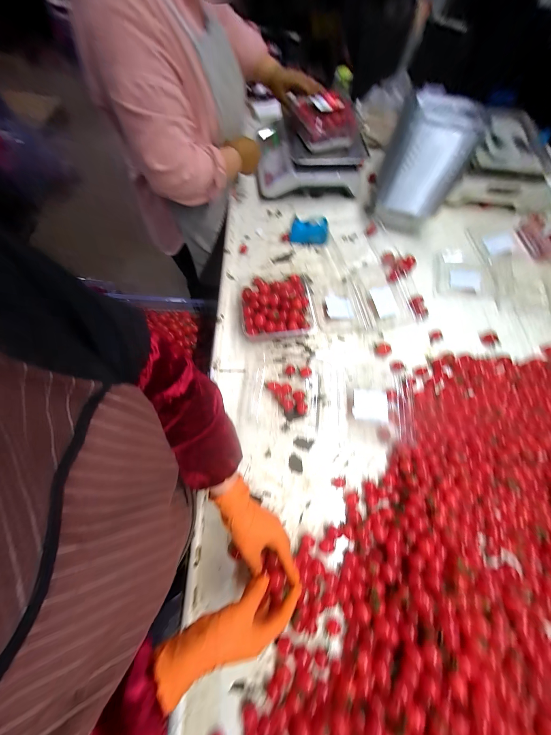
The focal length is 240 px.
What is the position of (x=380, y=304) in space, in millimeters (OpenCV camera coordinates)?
(270, -162, 622)

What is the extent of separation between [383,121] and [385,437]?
39.76 inches

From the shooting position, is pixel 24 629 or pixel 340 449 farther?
pixel 340 449

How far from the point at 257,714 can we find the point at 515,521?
1.792 ft

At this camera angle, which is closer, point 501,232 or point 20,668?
point 20,668

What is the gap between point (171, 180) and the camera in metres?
0.53

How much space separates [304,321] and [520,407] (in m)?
0.53

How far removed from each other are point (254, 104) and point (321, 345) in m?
0.95

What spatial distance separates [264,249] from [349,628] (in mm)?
841

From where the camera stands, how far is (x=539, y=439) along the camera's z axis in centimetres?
51.3

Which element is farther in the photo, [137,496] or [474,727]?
[474,727]

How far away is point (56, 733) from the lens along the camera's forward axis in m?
0.15

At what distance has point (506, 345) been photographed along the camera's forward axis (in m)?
0.61

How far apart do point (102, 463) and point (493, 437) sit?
68.7 centimetres

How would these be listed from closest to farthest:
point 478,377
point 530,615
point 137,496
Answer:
point 137,496 → point 530,615 → point 478,377

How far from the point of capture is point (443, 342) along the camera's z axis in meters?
0.60

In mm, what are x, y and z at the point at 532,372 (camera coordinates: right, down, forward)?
(623, 12, 586)

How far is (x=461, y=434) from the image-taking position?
1.691 feet

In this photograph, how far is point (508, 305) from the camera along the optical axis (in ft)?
2.15

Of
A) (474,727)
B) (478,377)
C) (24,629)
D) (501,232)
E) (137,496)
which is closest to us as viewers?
(24,629)

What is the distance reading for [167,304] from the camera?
78.9 cm

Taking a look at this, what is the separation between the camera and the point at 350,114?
2.134ft

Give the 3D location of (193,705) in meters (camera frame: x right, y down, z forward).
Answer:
(-0.123, 0.502, 0.359)
